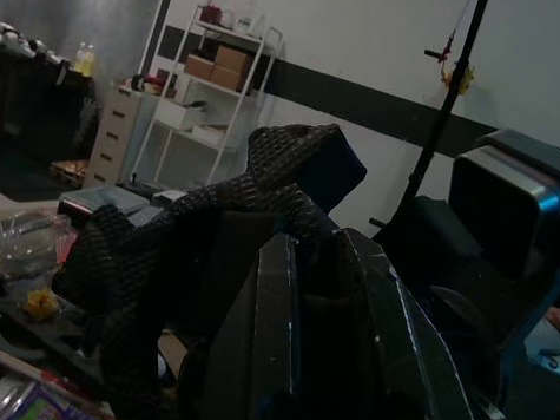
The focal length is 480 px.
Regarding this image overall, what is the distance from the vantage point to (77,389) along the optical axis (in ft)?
1.251

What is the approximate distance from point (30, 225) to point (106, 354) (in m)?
0.535

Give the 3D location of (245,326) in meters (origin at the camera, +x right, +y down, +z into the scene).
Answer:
(-0.005, 0.017, 0.074)

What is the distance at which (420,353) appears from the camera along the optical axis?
7.0cm

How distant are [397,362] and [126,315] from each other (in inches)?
3.70

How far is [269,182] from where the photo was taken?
131 millimetres

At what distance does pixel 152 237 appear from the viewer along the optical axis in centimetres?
14.5

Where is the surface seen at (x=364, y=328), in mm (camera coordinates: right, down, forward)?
(13, 18, 77)

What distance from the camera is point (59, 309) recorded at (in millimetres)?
433

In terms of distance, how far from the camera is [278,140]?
15.3 cm

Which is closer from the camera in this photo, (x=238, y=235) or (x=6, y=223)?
(x=238, y=235)

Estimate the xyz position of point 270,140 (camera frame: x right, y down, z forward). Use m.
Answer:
(-0.003, -0.022, 0.152)

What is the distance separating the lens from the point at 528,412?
248 mm

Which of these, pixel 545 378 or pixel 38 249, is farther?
pixel 38 249

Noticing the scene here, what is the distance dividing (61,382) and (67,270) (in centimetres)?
25.5

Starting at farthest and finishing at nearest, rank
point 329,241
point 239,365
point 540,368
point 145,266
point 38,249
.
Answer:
point 38,249, point 540,368, point 145,266, point 329,241, point 239,365

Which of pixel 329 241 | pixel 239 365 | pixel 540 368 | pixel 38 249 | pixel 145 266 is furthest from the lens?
pixel 38 249

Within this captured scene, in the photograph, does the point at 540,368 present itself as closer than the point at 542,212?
No

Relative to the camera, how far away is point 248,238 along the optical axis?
0.394 ft

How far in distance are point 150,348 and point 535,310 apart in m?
0.162

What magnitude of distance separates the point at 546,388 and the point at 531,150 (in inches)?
5.21

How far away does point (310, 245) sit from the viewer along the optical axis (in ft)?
0.372

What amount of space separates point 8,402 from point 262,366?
274mm
